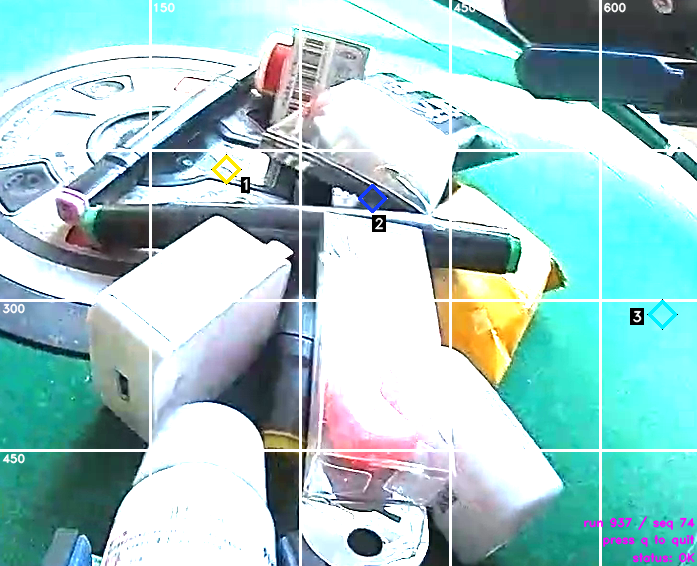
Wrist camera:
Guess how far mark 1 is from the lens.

The depth is 240 mm.

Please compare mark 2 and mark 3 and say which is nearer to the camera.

The nearer one is mark 2.

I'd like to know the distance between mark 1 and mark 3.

Roughly 217 mm.

